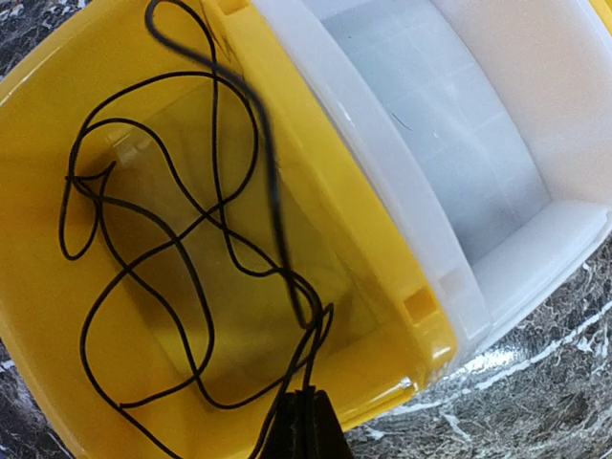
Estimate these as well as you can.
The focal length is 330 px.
What's the range from the camera to the spot at pixel (498, 303)?
(A) 2.1 cm (B) 6.2 cm (C) 3.6 cm (D) 10.7 cm
(D) 10.7 cm
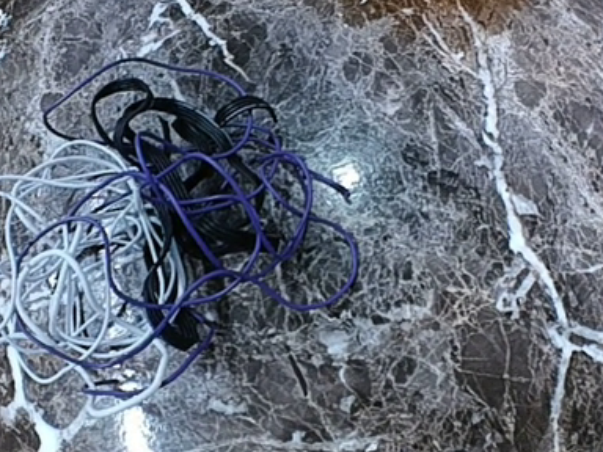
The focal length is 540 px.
What's the range from the camera to the spot at pixel (120, 366)?
(A) 21.4 cm (B) 10.7 cm (C) 5.4 cm (D) 42.7 cm
(A) 21.4 cm
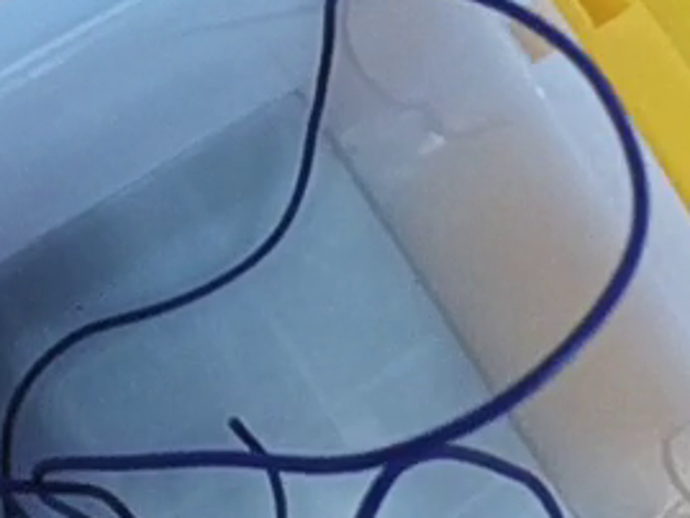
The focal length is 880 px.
What's the range from the camera to the spot at pixel (650, 383)?
(A) 11.0 cm (B) 5.8 cm
(A) 11.0 cm
